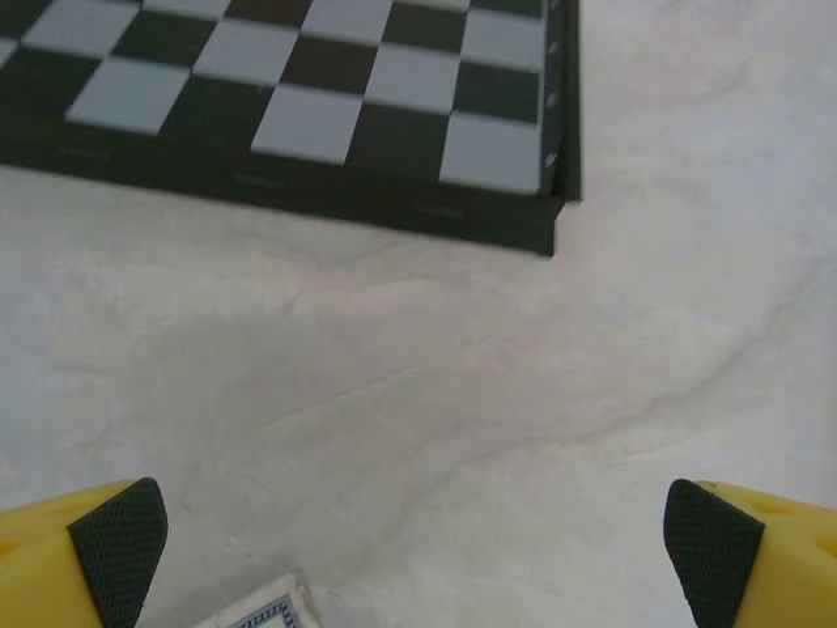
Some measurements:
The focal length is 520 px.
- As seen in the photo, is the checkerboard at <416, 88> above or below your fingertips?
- above
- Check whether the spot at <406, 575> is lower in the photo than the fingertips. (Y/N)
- Y
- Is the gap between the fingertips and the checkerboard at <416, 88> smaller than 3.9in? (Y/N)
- N
